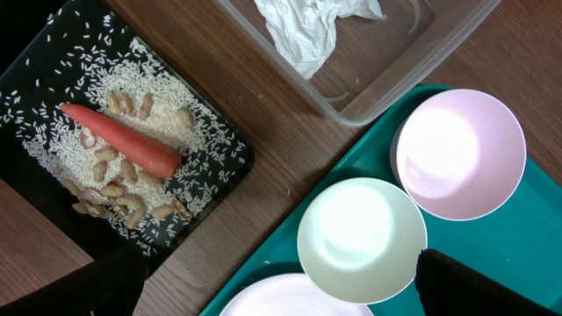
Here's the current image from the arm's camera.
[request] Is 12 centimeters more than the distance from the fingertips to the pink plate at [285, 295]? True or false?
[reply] False
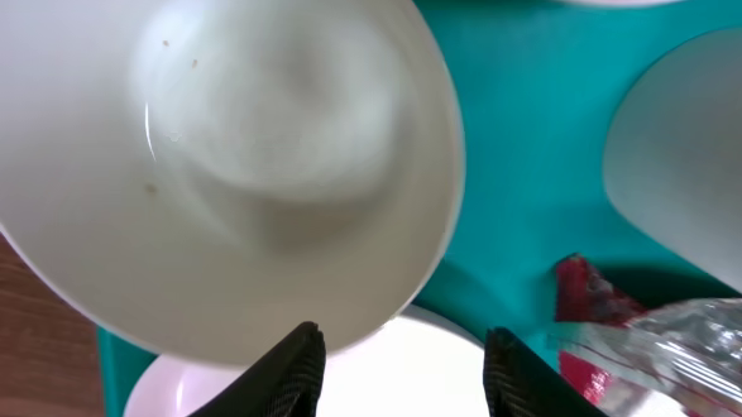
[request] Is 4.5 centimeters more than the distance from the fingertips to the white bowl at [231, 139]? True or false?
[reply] False
